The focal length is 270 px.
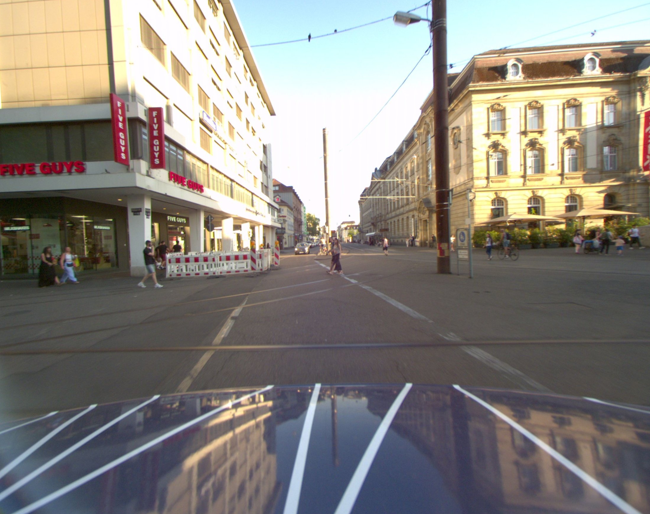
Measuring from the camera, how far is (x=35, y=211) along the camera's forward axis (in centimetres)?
1246

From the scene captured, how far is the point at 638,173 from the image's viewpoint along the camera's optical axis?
92.3 ft

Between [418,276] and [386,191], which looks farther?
[386,191]

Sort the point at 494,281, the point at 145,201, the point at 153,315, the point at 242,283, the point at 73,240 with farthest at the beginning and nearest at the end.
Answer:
1. the point at 73,240
2. the point at 145,201
3. the point at 242,283
4. the point at 494,281
5. the point at 153,315

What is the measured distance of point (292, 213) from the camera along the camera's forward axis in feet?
226

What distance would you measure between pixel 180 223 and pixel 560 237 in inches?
1258

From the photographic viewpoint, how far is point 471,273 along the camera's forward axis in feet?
37.4

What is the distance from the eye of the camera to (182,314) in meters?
6.41

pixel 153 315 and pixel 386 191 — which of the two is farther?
pixel 386 191

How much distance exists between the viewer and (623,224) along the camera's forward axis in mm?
23028

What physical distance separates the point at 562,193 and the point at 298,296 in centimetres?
3388

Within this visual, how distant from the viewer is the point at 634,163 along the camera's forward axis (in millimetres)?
28271

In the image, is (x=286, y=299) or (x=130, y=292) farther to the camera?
(x=130, y=292)

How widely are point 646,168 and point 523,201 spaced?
1182cm

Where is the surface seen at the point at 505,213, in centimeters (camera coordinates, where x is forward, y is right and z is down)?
(2940, 1938, -470)

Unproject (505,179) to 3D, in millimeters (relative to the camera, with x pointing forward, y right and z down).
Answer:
(28668, 19003, -8216)

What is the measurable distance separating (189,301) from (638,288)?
12.7 m

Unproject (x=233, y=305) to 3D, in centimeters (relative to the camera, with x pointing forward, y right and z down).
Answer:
(712, -245, 130)

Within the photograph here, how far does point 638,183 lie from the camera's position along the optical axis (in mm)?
28112

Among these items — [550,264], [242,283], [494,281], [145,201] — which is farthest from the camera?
[550,264]

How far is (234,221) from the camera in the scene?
2995 cm

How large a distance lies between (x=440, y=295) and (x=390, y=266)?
7.89 m

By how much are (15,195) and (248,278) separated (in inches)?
430
